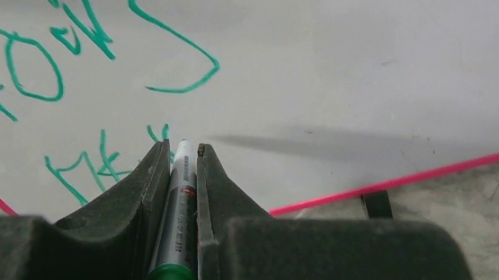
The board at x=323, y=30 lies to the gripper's right.
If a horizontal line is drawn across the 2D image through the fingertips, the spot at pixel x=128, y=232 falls below it.
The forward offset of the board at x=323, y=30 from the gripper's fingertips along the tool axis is 5.7 cm.
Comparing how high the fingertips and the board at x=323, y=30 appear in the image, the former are lower.
